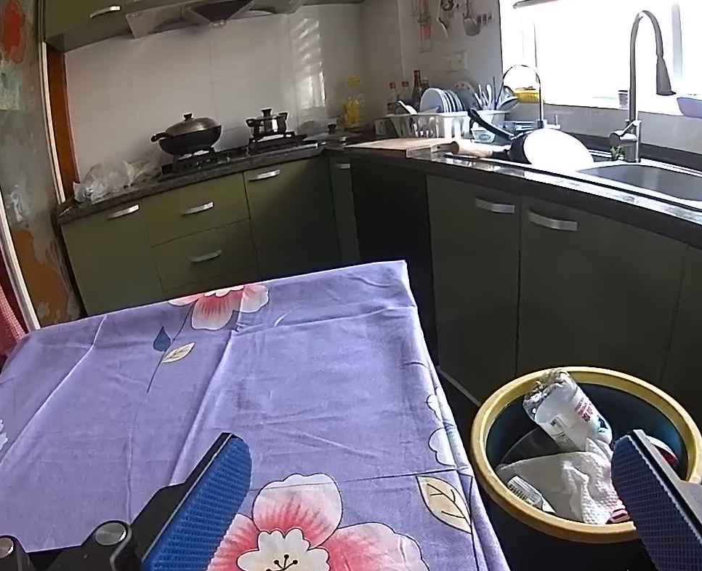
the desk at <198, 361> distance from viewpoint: 51 centimetres
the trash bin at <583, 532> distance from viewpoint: 27 centimetres
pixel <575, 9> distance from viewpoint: 124 centimetres
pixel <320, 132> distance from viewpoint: 231 centimetres
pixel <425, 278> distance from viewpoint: 143 centimetres
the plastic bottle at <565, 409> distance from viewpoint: 40 centimetres
